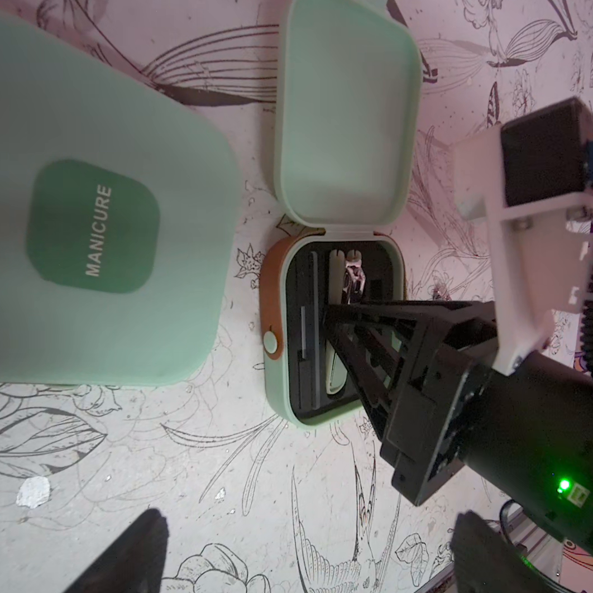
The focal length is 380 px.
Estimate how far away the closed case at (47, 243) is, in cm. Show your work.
Physical size ≈ 10.5 cm
Edges: (23, 381), (81, 52)
Apparent size = √((81 - 23)² + (381 - 52)²) = 334 px
Depth = focal length · physical size / apparent size = 380 · 10.5 / 334 = 11.9 cm
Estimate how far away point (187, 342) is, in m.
0.160
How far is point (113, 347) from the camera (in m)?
0.142
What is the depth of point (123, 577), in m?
0.074
